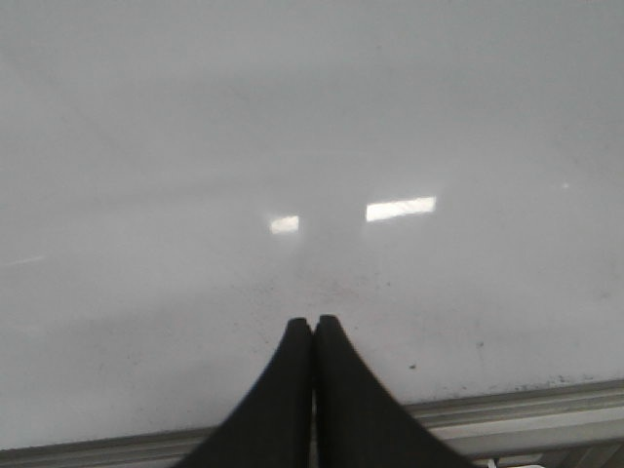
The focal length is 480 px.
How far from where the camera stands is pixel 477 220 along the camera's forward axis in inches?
6.10

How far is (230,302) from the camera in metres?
0.159

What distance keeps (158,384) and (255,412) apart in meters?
0.099

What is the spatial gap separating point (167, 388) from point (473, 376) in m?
0.101

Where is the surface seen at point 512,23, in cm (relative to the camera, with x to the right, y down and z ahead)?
(6.0, -6.1, 14.7)

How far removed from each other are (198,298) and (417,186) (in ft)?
0.266

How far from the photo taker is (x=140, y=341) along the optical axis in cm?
16.0

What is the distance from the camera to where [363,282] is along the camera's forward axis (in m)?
0.158

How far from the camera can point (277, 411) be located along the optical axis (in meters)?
0.075

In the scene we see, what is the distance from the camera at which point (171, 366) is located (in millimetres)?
160

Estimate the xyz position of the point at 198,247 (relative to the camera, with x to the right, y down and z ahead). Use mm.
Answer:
(-39, 8, 157)

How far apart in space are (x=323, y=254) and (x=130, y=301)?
6.6cm

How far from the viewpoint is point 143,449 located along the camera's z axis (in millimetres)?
160

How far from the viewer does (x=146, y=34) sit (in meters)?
0.149

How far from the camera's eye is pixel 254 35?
149 mm

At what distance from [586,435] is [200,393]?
4.89 inches

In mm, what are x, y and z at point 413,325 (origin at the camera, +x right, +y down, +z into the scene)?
(32, 33, 158)

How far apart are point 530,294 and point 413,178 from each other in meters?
0.053
